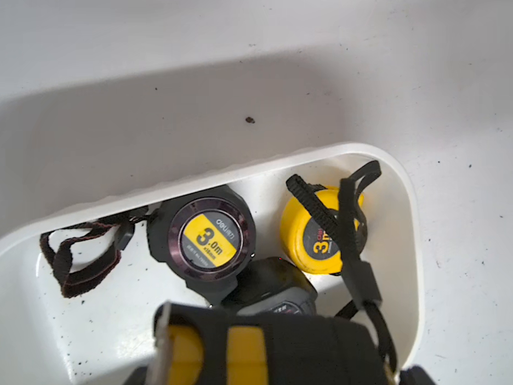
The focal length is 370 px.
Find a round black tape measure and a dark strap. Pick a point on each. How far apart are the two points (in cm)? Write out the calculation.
Round black tape measure: at (200, 226), depth ≈ 21.3 cm
Dark strap: at (75, 283), depth ≈ 22.0 cm
Difference in the image plane ≈ 8.3 cm
Depth difference = 22.0 - 21.3 = 0.7 cm
Distance = √(difference in the image plane² + depth difference²) = √(8.3² + 0.7²) = 8.3 cm
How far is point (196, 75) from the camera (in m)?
0.236
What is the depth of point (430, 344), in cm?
34.4
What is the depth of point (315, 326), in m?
0.087
